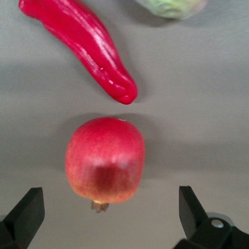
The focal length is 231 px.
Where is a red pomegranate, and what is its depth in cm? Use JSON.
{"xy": [105, 160], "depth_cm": 19.5}
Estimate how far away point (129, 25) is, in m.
0.219
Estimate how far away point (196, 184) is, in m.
0.263
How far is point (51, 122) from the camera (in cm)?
24.9
